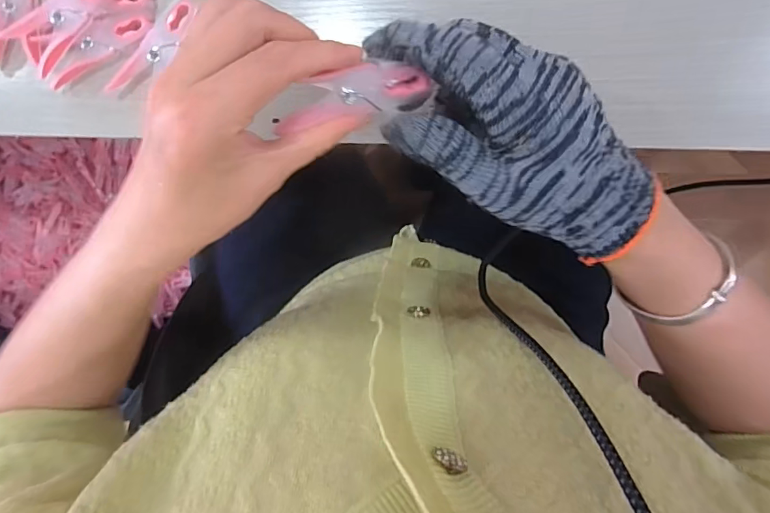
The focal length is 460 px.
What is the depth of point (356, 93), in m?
0.210
